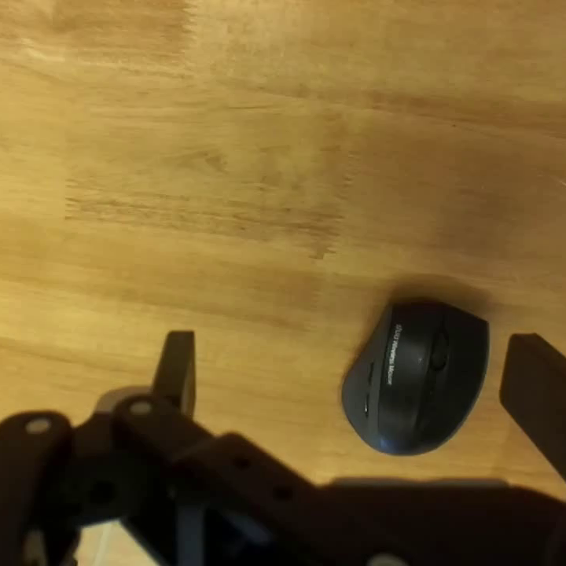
What is the depth value of the mouse near (409,385)?
Answer: About 11.7 inches
The mouse near (409,385): how wide?
Answer: About 2.6 inches
